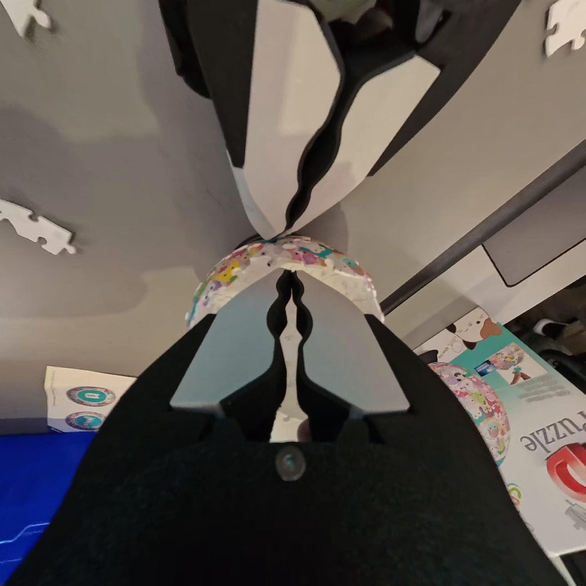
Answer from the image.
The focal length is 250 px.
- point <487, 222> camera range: 9 in.
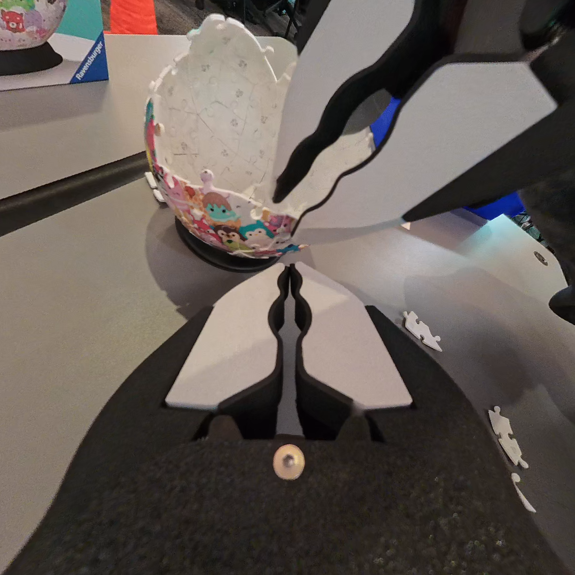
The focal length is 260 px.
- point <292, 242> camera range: 6 in.
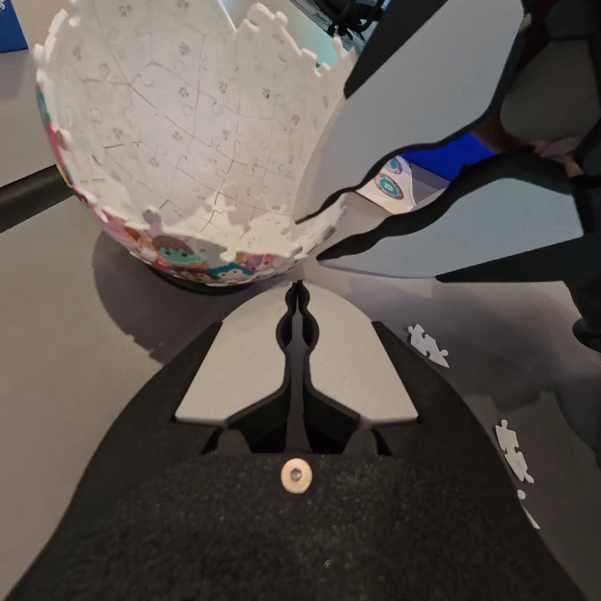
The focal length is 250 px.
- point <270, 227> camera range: 7 in.
